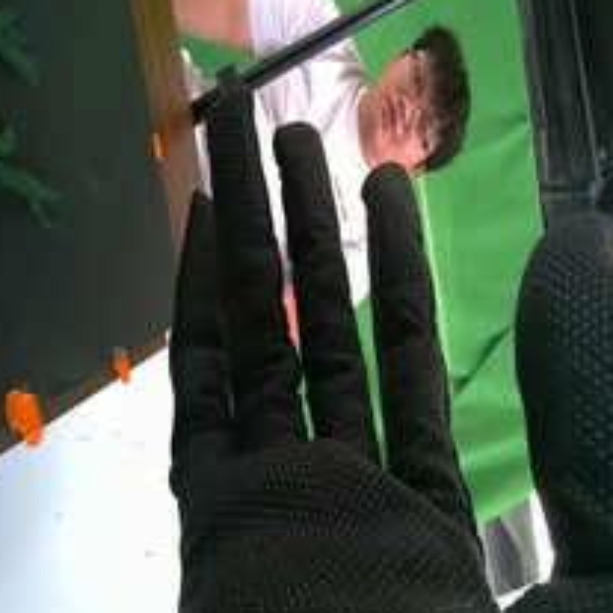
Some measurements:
1. How far from the camera would you say the spot at [54, 57] is? Round it. Answer in a sentence.
That's 10 in.
2. What is the true 3D distance from the spot at [84, 599] to the spot at [54, 57]? Round it. Answer in a sentence.
That's roughly 9 in.
3. What distance separates the spot at [454, 188] from the camera? Round it. Tell me briefly.
About 54 in from the camera.
4. Compared with the spot at [114, 217], is the spot at [84, 599] closer to the camera?
Yes
5. How far back from the lens is the spot at [208, 105]? Round it. Tell me briefly.
Approximately 20 in.
6. What's the 3D distance the spot at [519, 451] to the spot at [454, 188]? Round it. Tell me briefly.
Looks like 32 in.
7. please estimate depth for the spot at [493, 410]
Round it. Tell me briefly.
61 in from the camera.
8. Work out how far the spot at [519, 451] is from the camera's viewpoint. Round it. Tell me briefly.
Estimated at 62 in.
